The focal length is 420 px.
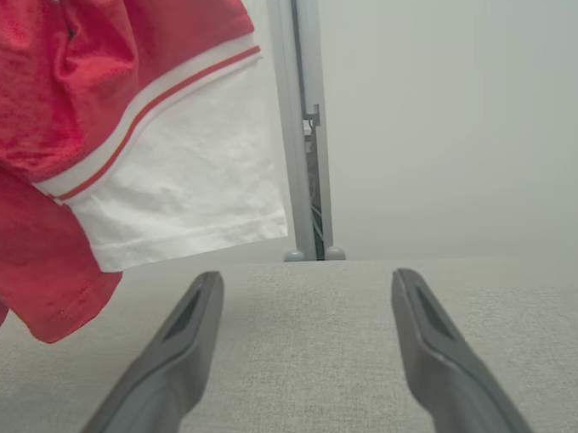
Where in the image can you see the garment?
[12,76]

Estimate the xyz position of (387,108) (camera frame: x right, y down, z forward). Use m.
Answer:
(0.154, -0.170, 0.668)

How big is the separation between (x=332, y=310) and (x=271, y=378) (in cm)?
9.3

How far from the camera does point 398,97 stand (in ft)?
2.17

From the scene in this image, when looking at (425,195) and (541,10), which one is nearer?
(541,10)

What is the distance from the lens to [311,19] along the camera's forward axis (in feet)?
2.13

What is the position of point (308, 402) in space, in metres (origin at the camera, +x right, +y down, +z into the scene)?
(0.012, 0.118, 0.257)

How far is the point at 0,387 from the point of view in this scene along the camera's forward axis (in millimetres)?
304

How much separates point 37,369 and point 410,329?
0.34 m

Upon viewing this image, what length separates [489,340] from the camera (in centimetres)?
29.7

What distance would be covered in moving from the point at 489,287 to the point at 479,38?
1.353 ft

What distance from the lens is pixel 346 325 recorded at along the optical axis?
32.9 cm

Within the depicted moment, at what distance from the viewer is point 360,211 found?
73.9cm

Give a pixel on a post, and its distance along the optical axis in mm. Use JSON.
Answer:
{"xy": [310, 75], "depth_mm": 677}

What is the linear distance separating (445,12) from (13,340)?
26.02 inches

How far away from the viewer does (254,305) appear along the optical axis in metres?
0.38

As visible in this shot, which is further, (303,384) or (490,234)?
(490,234)

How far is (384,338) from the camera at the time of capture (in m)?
0.31
